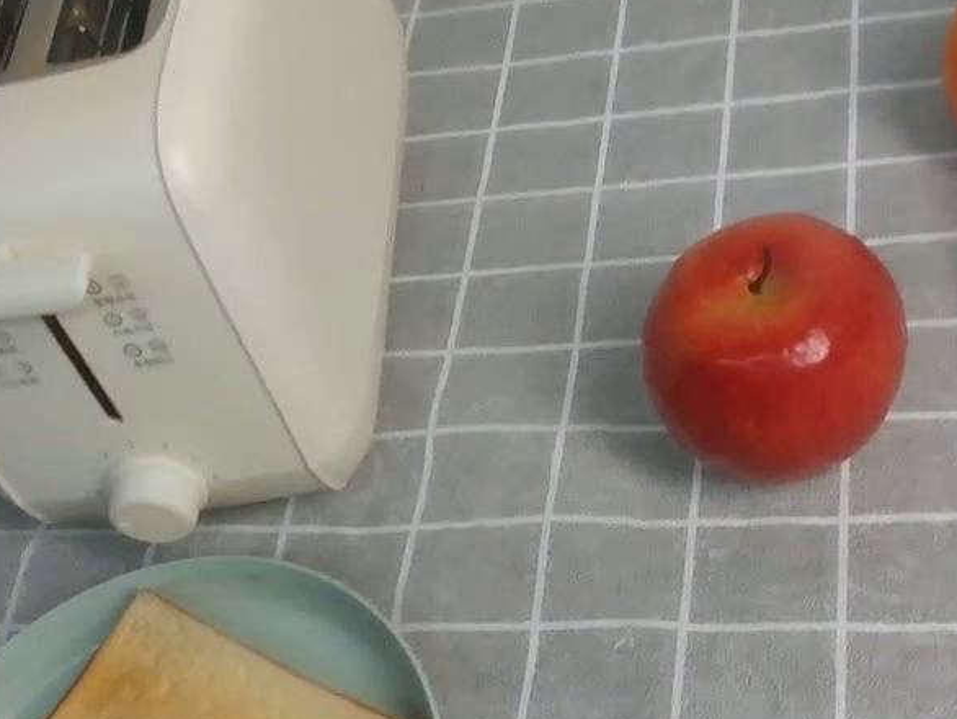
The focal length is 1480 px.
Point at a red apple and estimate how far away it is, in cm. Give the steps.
Location: (776, 340)
Opposite edges: (775, 214), (775, 481)
Size in pixels = 481 - 214 = 267 px
Actual size ≈ 8.1 cm
Distance = focal length * actual size / size in pixels = 1480 * 8.1 / 267 = 44.9 cm
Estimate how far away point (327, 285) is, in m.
0.477
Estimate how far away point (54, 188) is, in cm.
40.3
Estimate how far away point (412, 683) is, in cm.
46.6
